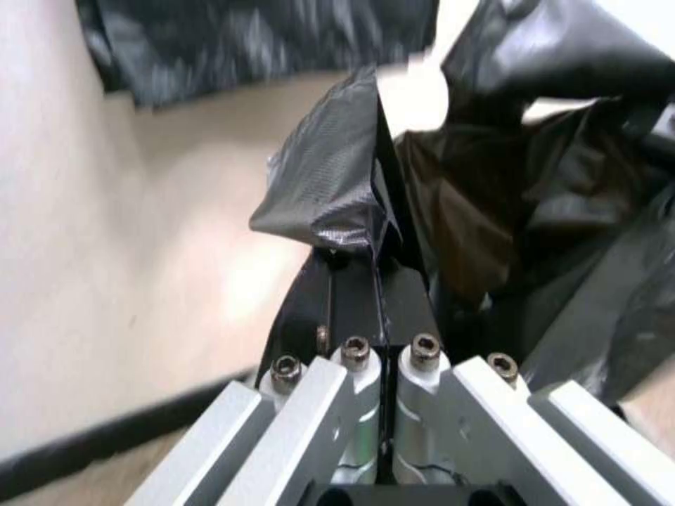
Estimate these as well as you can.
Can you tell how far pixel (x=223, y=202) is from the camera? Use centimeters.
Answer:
42.1 centimeters.
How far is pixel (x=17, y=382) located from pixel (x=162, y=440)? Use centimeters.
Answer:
18.4 centimeters.
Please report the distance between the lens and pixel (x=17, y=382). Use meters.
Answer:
0.408 meters.
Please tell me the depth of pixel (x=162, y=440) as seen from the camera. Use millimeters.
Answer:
508 millimeters.
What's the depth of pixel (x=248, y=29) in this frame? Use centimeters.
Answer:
29.7 centimeters.
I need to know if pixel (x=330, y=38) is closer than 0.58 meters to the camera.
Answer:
Yes.
